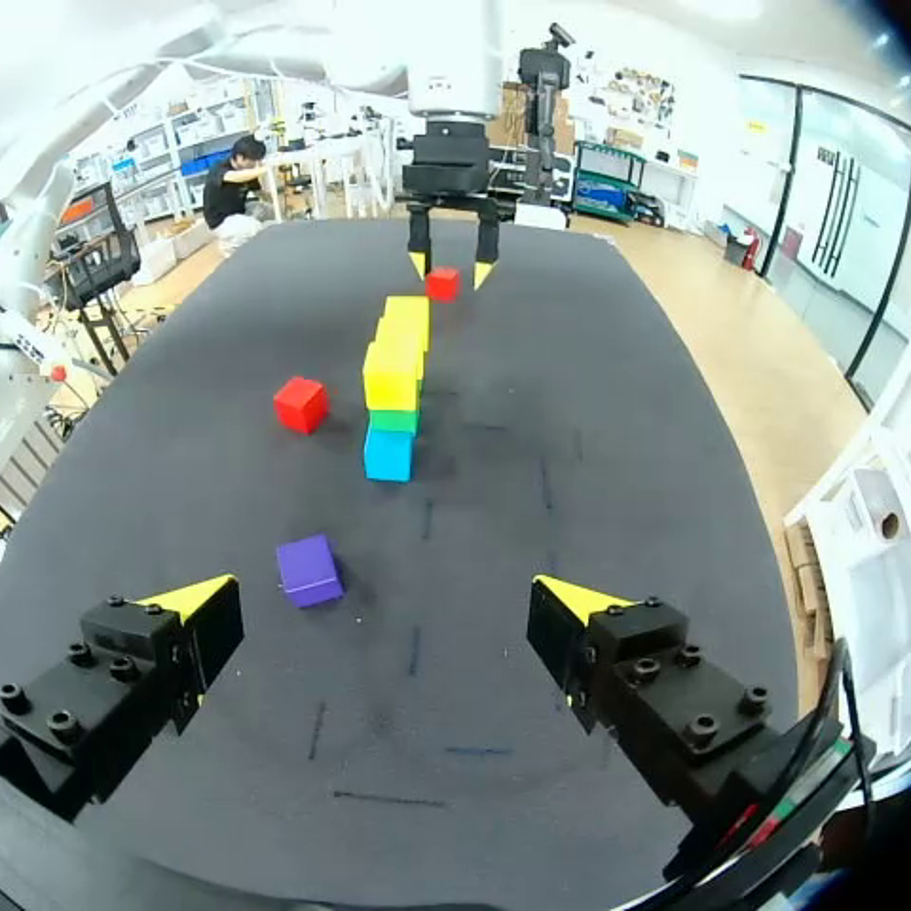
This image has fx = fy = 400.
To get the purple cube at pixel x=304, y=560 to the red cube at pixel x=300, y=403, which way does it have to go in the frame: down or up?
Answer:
Up
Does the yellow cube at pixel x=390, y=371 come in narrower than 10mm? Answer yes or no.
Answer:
No
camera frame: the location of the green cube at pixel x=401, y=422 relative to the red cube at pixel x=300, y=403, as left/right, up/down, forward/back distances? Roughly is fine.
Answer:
Right by 76mm, down by 17mm, back by 37mm
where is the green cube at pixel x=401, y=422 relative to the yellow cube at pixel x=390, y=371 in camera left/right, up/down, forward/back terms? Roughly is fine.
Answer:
Right by 7mm, down by 27mm, forward by 35mm
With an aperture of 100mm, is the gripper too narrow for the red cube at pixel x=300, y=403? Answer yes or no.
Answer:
No
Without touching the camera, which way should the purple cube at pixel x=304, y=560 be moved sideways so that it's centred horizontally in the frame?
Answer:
Right
